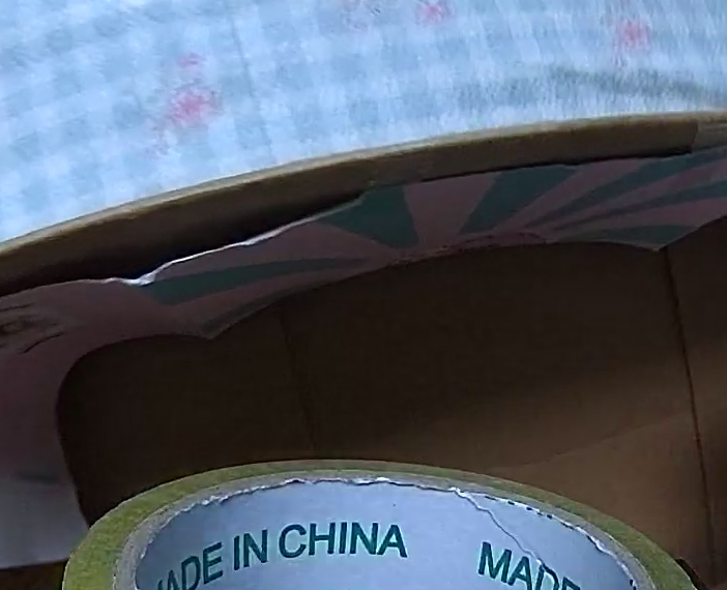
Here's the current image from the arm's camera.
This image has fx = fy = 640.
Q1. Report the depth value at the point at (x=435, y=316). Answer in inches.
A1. 8 in.

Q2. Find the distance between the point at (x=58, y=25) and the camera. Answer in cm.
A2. 19 cm.

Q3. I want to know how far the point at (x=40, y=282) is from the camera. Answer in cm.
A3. 10 cm.

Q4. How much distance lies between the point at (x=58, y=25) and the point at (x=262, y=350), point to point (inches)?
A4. 5 in.

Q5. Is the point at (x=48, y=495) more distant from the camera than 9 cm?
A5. Yes.

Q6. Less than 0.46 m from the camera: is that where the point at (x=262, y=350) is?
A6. Yes.

